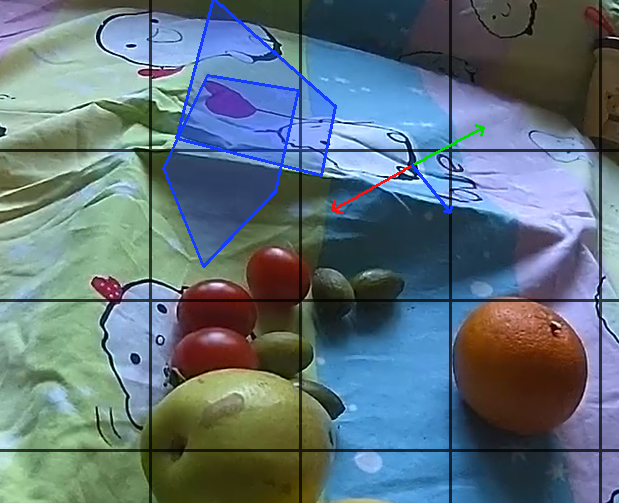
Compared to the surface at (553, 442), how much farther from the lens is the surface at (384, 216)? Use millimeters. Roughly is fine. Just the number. 62
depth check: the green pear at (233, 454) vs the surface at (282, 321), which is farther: surface at (282, 321)
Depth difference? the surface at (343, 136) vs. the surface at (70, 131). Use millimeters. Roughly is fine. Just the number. 76
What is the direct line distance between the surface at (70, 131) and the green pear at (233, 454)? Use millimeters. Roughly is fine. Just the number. 228
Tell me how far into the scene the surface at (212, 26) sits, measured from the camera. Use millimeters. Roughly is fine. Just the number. 495
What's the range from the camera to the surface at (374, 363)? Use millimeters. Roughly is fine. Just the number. 244
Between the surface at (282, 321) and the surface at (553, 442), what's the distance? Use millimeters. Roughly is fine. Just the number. 140
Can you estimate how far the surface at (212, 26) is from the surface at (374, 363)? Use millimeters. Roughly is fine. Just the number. 387
